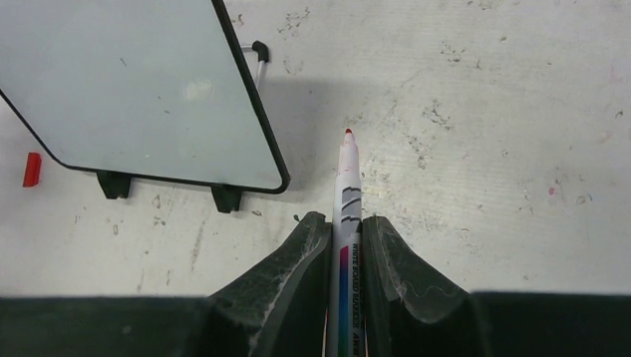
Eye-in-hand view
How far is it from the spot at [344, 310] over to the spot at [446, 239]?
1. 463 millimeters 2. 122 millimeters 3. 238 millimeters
3
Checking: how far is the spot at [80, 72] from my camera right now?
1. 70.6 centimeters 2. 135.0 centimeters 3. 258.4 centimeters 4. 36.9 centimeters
4
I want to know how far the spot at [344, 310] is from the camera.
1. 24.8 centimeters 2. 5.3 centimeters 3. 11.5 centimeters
3
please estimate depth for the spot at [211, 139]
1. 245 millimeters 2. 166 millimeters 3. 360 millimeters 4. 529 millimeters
3
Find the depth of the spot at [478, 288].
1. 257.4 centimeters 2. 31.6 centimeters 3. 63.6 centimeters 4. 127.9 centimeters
2
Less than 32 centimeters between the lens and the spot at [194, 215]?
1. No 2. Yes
1
